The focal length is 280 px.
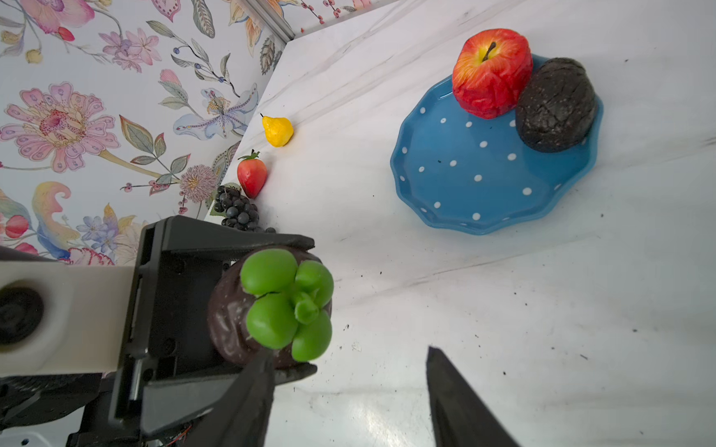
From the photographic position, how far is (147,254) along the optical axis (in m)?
0.156

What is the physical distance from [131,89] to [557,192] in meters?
0.739

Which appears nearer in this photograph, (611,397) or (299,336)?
(299,336)

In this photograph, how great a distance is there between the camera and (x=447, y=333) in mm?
272

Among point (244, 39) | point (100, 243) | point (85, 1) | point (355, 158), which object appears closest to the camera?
point (355, 158)

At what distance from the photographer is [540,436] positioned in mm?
214

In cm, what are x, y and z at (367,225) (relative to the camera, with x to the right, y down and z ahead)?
(1.2, 0.2, 36.5)

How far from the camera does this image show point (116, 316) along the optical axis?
138 millimetres

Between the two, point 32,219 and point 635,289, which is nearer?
point 635,289

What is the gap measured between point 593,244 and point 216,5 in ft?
2.666

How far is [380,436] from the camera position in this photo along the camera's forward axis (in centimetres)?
27.7

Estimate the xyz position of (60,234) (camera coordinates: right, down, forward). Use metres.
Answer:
(-0.574, 0.019, 0.511)

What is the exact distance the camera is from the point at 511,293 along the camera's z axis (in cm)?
25.2

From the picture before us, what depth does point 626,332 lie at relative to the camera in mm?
206

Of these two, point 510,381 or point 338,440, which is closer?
point 510,381

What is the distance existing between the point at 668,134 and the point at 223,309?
337mm

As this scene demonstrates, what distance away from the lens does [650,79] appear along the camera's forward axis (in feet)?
0.790

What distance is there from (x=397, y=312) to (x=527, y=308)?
0.400 feet

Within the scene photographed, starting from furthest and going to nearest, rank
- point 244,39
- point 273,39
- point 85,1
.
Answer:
1. point 273,39
2. point 244,39
3. point 85,1

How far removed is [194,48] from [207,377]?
28.18 inches

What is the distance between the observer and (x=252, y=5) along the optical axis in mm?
664

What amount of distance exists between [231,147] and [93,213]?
316mm

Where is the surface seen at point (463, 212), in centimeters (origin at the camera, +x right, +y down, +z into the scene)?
(10.8, -1.1, 28.9)
